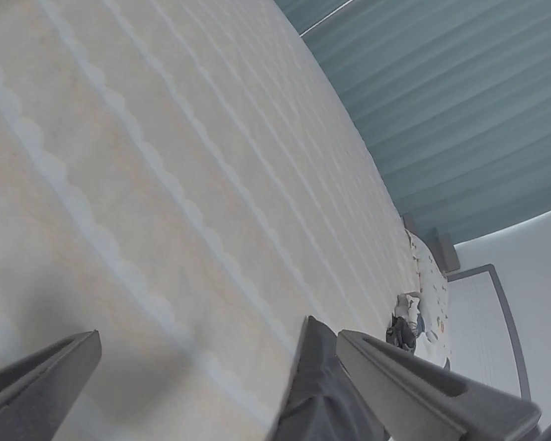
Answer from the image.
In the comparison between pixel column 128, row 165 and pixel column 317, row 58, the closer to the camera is pixel column 128, row 165.
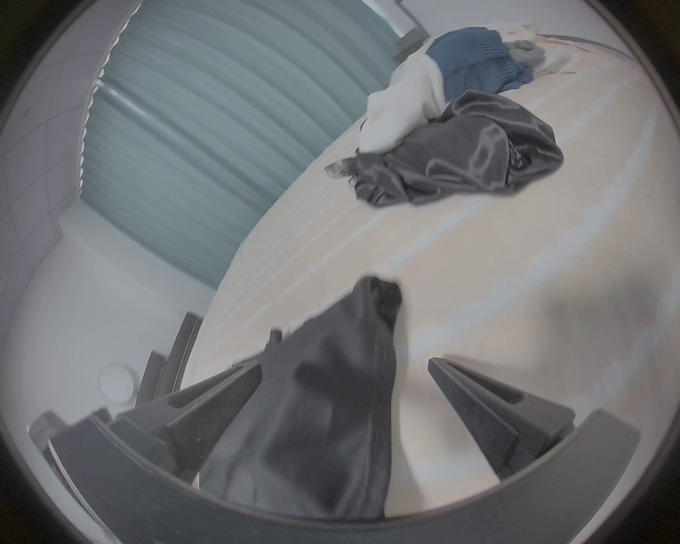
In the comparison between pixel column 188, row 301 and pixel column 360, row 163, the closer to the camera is pixel column 360, row 163.
